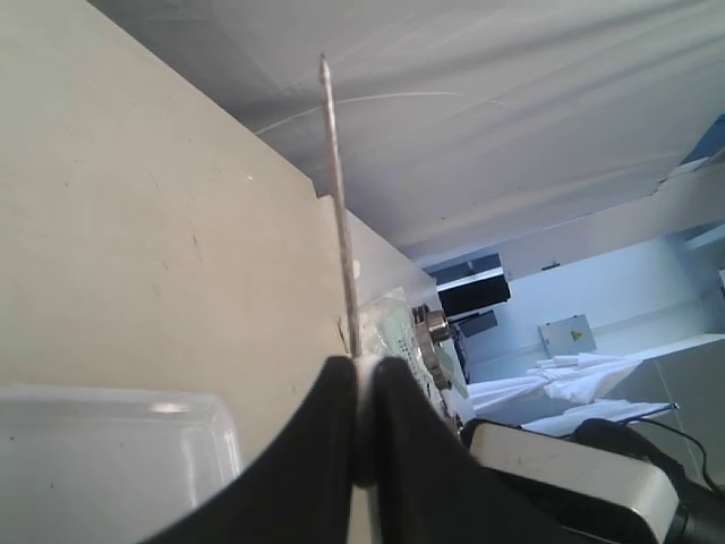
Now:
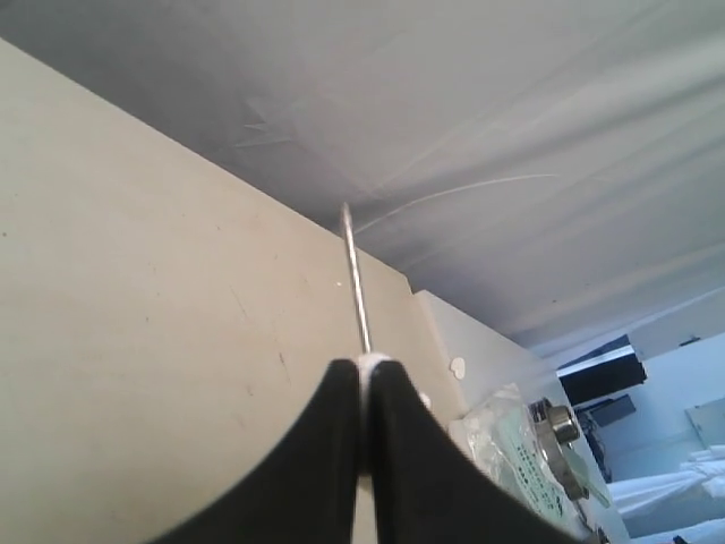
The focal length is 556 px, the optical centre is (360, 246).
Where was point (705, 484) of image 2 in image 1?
[546, 387]
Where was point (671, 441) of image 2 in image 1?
[523, 351]
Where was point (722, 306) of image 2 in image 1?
[582, 237]
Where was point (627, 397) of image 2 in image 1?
[491, 312]
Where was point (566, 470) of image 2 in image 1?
[436, 365]
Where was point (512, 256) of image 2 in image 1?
[412, 171]
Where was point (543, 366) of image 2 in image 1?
[426, 280]
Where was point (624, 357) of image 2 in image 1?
[494, 278]
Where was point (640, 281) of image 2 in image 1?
[519, 206]
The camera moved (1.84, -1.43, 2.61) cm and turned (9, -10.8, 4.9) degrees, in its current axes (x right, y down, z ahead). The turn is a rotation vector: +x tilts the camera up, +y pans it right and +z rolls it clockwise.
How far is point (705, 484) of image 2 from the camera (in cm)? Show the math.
Same point in image 1: (546, 387)
Lens distortion: small
Corrected for the turn = (546, 387) rotated by (-9, 10.8, -4.9) degrees = (705, 479)
Disparity in y = 479 - 484 = -5 px, too small to triangulate
Depth ≈ 320.0 cm
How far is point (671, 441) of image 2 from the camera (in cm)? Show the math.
Same point in image 1: (523, 351)
Lens distortion: small
Corrected for the turn = (523, 351) rotated by (-9, 10.8, -4.9) degrees = (669, 437)
Disparity in y = 437 - 441 = -4 px, too small to triangulate
Depth ≈ 542.6 cm
